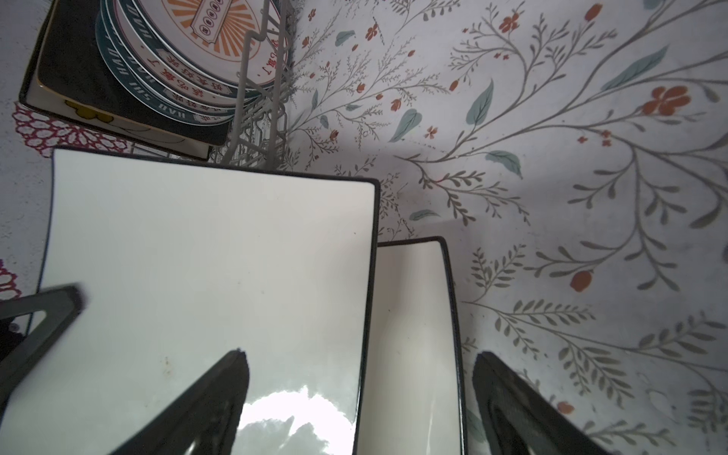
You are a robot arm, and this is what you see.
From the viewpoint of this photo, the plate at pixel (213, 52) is 0.30 m away.
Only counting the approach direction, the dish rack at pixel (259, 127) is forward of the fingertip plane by 0.34 m.
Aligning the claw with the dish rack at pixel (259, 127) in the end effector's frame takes 0.15 m to the left and 0.03 m up.
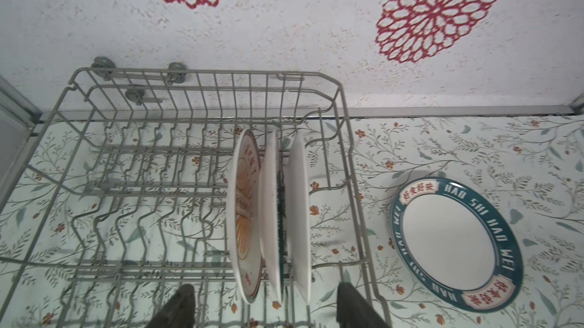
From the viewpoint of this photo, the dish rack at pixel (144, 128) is 0.42 m away.
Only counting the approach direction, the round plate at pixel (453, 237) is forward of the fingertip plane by 0.20 m.
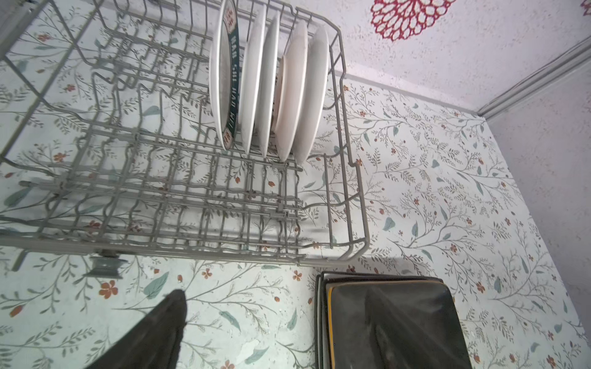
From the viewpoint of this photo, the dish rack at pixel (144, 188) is 0.29 m away.
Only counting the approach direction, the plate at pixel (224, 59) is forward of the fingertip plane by 0.19 m.
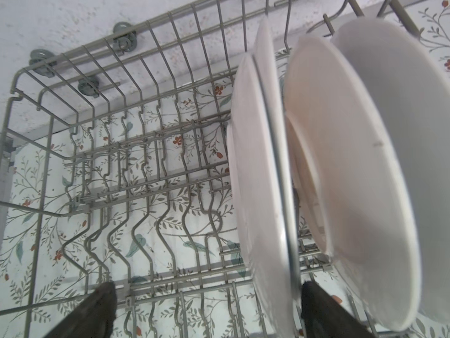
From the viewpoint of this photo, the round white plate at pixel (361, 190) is 0.08 m away.
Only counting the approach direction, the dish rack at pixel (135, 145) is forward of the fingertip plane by 0.24 m.
